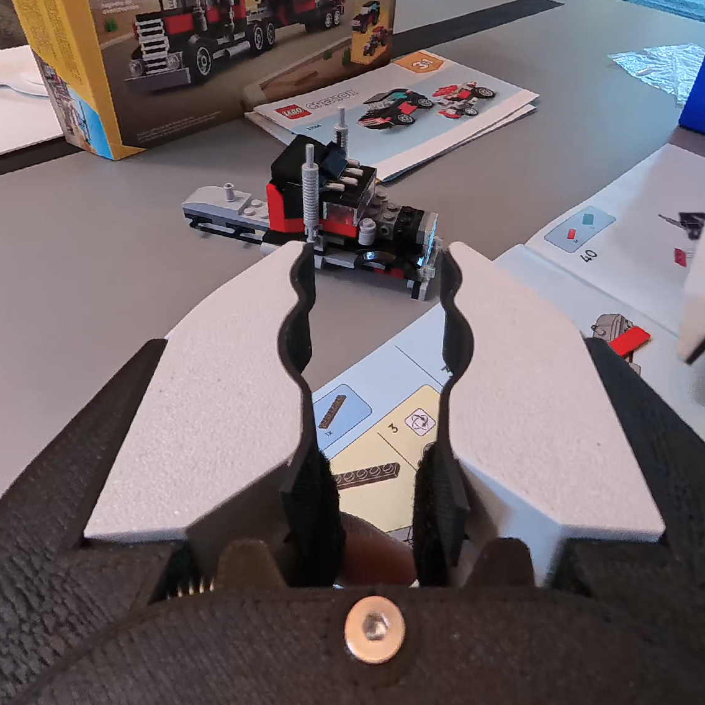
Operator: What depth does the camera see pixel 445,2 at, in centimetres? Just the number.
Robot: 55.8
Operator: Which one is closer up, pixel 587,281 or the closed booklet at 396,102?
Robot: pixel 587,281
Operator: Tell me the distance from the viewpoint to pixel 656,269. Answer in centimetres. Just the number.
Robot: 25.5
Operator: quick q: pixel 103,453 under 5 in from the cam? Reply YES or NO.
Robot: YES.
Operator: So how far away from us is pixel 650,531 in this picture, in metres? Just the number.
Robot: 0.063
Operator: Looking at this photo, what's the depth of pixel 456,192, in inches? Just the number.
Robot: 11.7
